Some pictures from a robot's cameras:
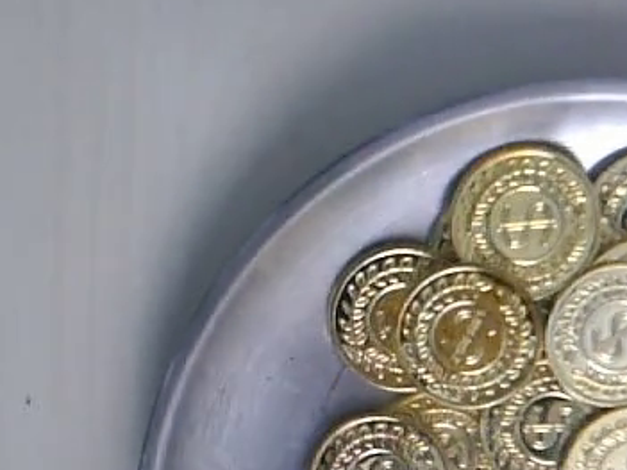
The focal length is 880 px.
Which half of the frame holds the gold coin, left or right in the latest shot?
Right.
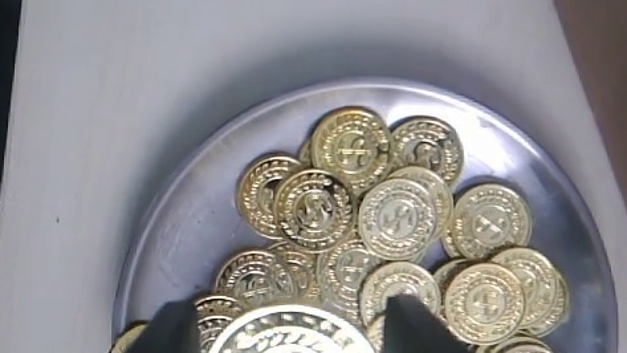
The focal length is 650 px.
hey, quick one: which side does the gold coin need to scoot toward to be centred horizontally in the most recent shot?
Left.
